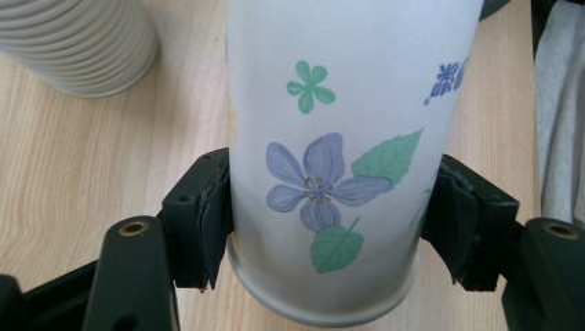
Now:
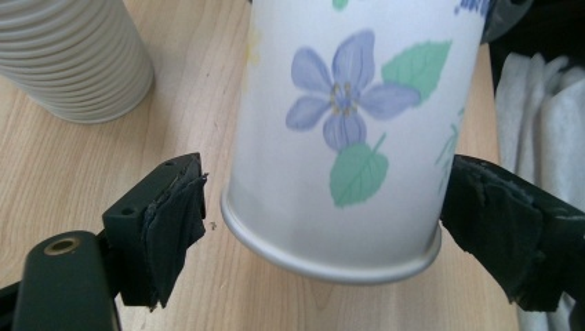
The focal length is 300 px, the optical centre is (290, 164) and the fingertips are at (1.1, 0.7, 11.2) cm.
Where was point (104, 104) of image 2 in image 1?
[108, 76]
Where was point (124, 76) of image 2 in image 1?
[127, 45]
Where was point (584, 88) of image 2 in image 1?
out of view
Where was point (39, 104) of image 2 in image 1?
[40, 78]
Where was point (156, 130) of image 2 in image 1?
[165, 102]
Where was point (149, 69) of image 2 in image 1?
[153, 35]
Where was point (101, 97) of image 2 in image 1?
[105, 71]
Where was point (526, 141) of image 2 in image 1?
[568, 100]
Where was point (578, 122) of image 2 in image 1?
out of view
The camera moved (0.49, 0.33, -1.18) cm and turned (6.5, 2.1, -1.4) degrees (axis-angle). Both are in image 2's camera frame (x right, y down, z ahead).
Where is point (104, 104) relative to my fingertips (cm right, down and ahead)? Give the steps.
Match in image 1: (108, 76)
Lens distortion: small
With the camera's turn undone = (108, 76) rotated by (-6.5, -2.1, 1.4) degrees = (100, 106)
Disparity in x = 100 - 104 = -4 px, too small to triangulate
Depth by eye ≈ 17.4 cm
Right of the camera ≈ -11.0 cm
Down from the camera ≈ -3.6 cm
Offset = (right, down, depth) - fingertips = (-11.0, -3.6, 17.4) - (1.1, 0.7, 11.2) = (-12.1, -4.3, 6.2) cm
Between the fingers? no
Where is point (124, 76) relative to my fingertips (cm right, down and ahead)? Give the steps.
Match in image 1: (127, 45)
Lens distortion: small
With the camera's turn undone = (127, 45) rotated by (-6.5, -2.1, 1.4) degrees = (122, 77)
Disparity in x = 122 - 124 = -2 px, too small to triangulate
Depth by eye ≈ 17.1 cm
Right of the camera ≈ -9.6 cm
Down from the camera ≈ -5.1 cm
Offset = (right, down, depth) - fingertips = (-9.6, -5.1, 17.1) - (1.1, 0.7, 11.2) = (-10.7, -5.8, 5.9) cm
Between the fingers? no
